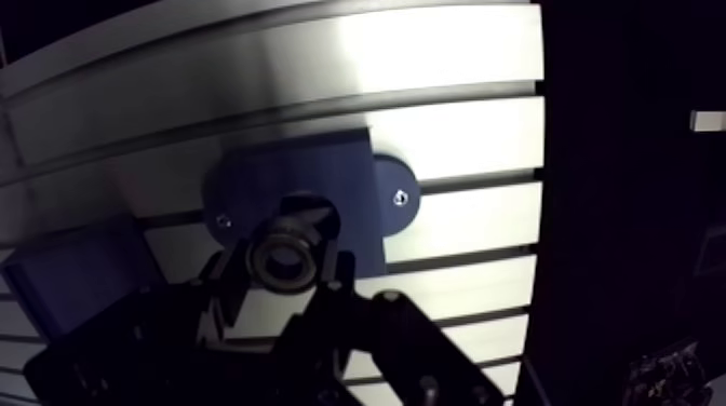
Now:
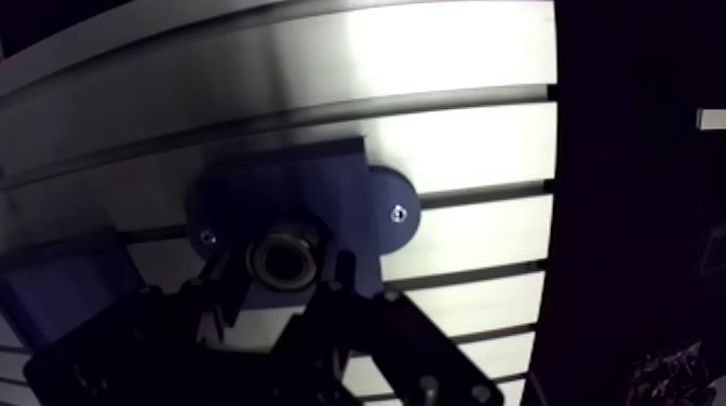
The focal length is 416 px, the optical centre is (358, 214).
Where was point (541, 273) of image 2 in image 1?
[533, 257]
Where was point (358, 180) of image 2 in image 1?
[363, 166]
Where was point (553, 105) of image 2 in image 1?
[541, 99]
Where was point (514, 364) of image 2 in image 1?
[508, 347]
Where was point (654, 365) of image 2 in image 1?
[650, 365]
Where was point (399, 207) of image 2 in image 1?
[400, 192]
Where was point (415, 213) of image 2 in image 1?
[415, 197]
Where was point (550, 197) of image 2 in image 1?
[540, 184]
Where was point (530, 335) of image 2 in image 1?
[524, 318]
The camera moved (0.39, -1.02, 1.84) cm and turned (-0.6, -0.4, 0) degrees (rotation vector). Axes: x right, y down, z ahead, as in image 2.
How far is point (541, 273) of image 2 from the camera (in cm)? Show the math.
Same point in image 1: (533, 257)
Lens distortion: too large to triangulate
Depth by eye: about 22.7 cm
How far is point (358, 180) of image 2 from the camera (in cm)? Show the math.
Same point in image 1: (363, 166)
Lens distortion: small
Corrected for the turn = (363, 166) rotated by (0.6, 0.4, 0) degrees = (366, 162)
Parallax in y = 162 - 180 = -18 px
Pixels from centre = 162 - 214 = -52 px
Depth = (focal length * move down - pixels from centre * move ahead) / parallax = (416 * (-1.02) - (-52) * 1.84) / (-18) = (-424.32 - (-95.68)) / (-18) = -328.64 / (-18) = 18.3 cm
